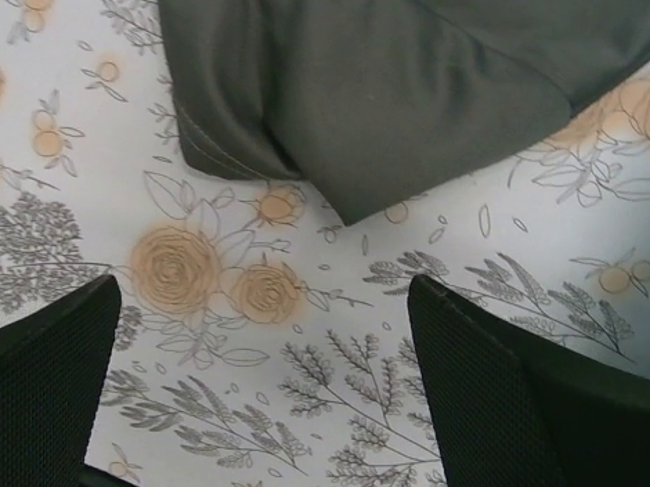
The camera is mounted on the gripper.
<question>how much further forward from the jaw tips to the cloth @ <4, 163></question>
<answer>9.1 centimeters</answer>
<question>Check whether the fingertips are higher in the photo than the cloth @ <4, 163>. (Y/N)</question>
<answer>N</answer>
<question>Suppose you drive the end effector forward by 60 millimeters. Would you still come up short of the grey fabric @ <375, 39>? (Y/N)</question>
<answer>Y</answer>
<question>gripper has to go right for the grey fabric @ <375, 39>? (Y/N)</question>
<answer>Y</answer>
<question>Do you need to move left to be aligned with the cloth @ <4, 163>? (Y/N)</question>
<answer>Y</answer>
